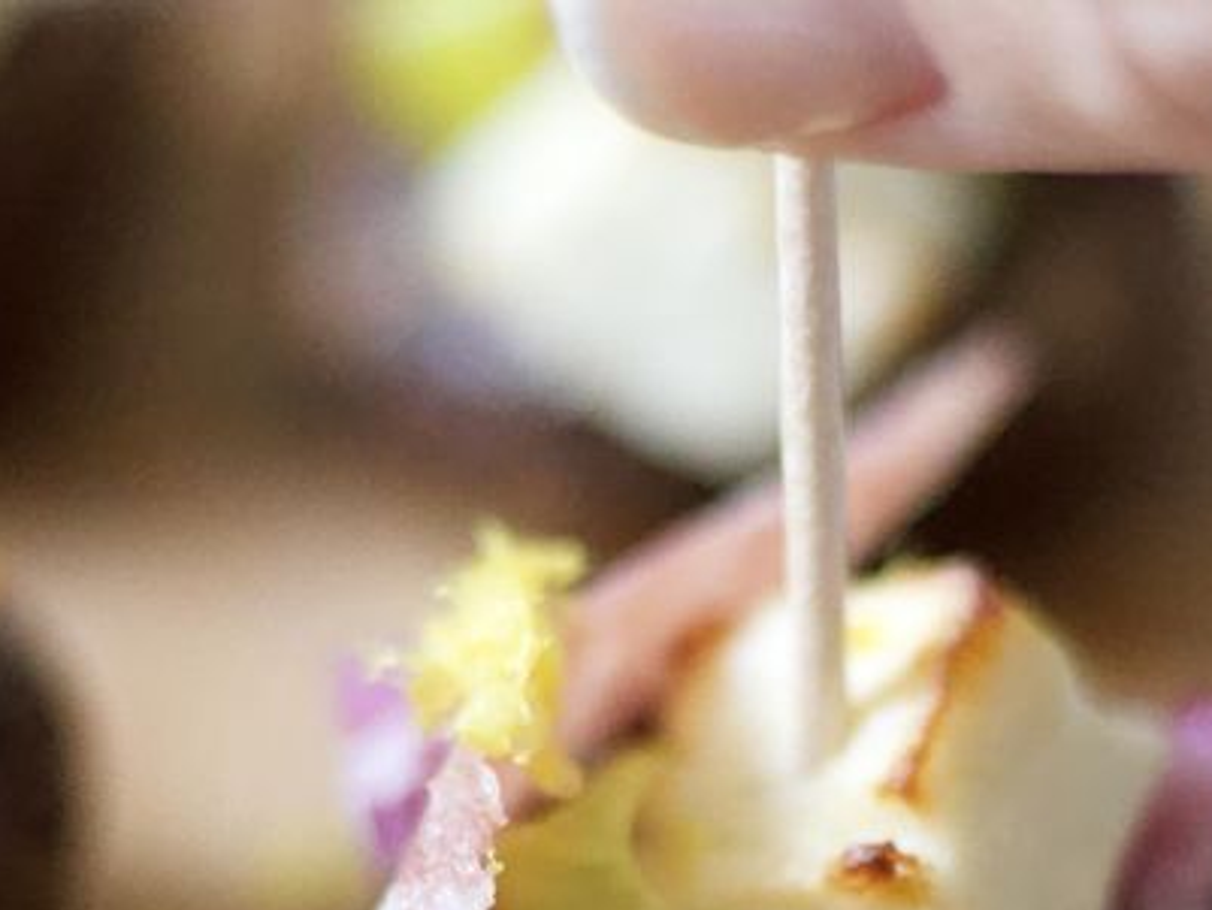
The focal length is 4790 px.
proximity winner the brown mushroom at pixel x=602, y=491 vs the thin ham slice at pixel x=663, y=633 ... the thin ham slice
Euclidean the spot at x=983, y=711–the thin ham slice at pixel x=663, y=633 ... 18 millimeters
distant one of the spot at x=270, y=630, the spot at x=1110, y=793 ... the spot at x=270, y=630
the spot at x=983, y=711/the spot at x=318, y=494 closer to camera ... the spot at x=983, y=711
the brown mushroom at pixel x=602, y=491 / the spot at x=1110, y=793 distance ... 55 millimeters
